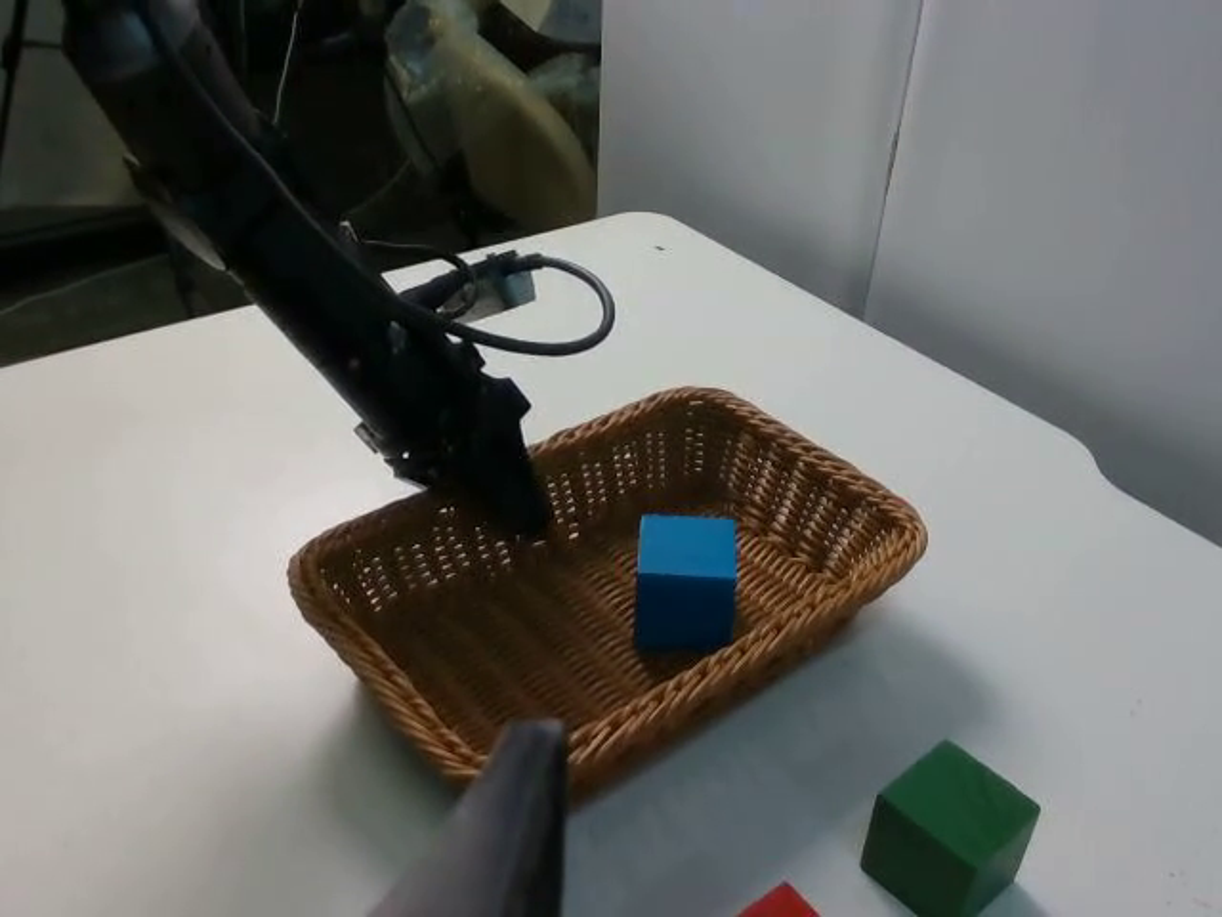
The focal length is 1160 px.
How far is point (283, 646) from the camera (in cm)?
61.8
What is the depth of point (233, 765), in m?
0.553
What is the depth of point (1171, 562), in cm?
71.8
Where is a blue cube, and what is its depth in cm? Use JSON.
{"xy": [686, 579], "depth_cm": 58.3}
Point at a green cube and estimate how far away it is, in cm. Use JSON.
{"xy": [949, 828], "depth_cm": 47.9}
